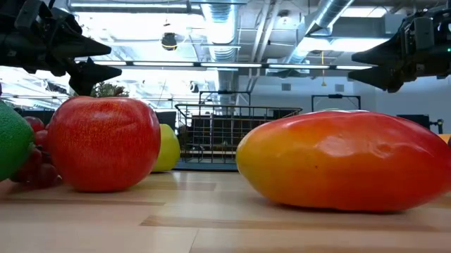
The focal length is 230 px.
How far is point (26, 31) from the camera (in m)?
0.295
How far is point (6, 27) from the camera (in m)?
0.381
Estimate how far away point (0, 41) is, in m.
0.354
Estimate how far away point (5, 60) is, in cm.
36.5
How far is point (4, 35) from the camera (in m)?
0.358
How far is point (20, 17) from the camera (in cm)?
29.7
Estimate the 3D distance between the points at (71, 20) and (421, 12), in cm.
58.7
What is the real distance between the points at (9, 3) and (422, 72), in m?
0.674
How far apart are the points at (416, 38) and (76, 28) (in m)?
0.552
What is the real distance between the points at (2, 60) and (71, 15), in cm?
12.8
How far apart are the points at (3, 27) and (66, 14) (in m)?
0.104
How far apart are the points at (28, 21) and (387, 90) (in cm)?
60.7
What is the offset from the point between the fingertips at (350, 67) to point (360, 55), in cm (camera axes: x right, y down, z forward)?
-0.8, -0.7, -4.6
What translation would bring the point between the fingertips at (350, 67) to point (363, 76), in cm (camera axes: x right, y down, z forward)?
3.9, 1.2, 2.6
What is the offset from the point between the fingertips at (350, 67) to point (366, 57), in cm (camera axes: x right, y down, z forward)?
-0.1, -0.2, -5.2
